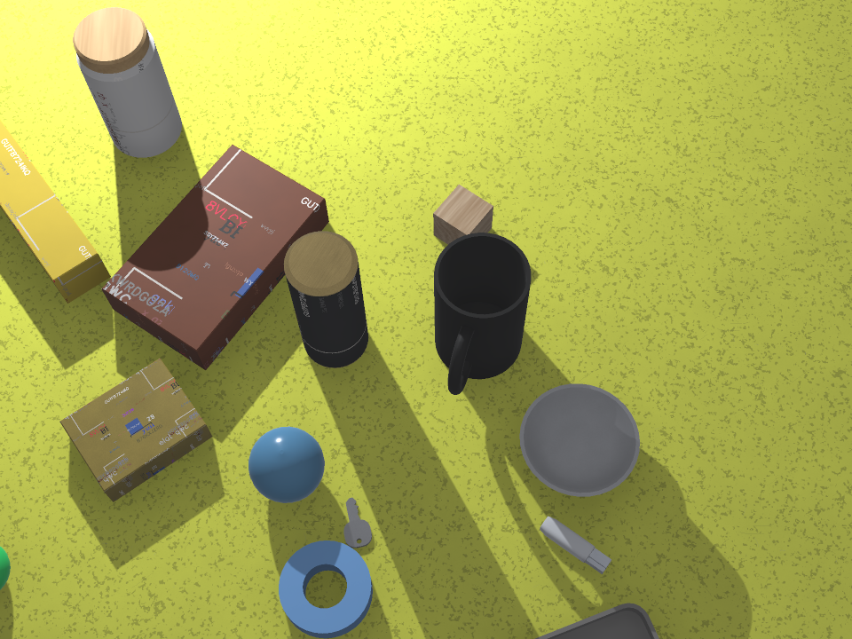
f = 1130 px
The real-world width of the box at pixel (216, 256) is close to 10.5 centimetres.
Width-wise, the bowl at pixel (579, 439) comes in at 9.0 centimetres.
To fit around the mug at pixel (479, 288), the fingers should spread 6.7 centimetres.
